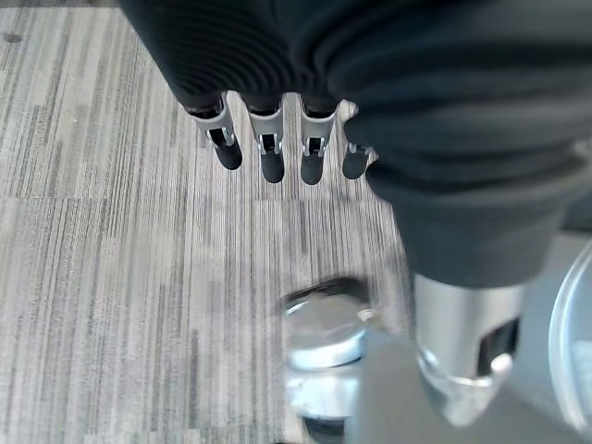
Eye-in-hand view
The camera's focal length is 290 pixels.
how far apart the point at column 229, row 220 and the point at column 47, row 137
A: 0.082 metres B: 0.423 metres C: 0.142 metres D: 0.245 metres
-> B
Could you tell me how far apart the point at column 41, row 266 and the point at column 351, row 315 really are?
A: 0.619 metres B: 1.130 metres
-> A
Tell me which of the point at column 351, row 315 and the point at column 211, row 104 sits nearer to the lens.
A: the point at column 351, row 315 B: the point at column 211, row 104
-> B
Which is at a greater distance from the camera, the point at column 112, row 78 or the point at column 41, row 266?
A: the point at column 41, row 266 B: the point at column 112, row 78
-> B
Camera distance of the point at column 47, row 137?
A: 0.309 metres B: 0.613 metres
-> B
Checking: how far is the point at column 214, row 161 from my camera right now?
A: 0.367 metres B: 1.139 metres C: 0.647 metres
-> C
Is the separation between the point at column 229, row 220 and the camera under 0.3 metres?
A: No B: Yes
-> A
